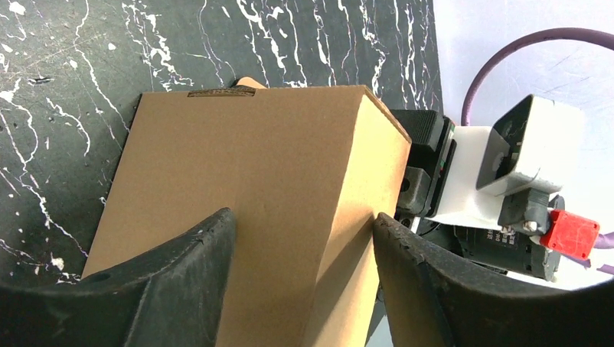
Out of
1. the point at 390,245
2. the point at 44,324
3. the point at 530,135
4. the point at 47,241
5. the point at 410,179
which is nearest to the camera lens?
the point at 44,324

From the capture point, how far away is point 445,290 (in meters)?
0.07

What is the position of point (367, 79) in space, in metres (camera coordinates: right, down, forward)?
(0.085, -0.132, 0.463)

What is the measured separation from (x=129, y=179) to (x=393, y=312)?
0.18 meters

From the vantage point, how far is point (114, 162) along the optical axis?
0.756 feet

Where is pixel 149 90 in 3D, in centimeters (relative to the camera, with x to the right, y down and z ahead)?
(-11.6, -6.1, 24.3)

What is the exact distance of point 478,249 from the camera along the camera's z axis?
226 millimetres

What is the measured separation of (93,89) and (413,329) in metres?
0.23

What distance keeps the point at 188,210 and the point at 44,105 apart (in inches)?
4.70

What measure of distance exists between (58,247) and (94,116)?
8.8cm

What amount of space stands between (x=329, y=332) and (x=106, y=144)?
19.3 cm

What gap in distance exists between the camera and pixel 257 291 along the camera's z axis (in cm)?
13.1

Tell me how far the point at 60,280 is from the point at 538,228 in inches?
10.95

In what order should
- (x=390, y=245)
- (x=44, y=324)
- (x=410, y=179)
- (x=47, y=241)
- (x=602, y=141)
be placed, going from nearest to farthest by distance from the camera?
(x=44, y=324) < (x=390, y=245) < (x=410, y=179) < (x=47, y=241) < (x=602, y=141)

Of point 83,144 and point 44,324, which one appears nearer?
point 44,324

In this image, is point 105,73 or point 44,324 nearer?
point 44,324

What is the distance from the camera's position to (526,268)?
0.21m

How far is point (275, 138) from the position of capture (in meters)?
0.14

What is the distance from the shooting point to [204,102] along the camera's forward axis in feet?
0.60

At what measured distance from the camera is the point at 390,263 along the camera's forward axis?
0.12 m

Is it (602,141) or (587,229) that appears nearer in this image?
(587,229)

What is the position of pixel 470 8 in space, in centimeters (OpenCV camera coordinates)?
(29.9, -30.1, 59.7)

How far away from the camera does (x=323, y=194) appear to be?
125 millimetres
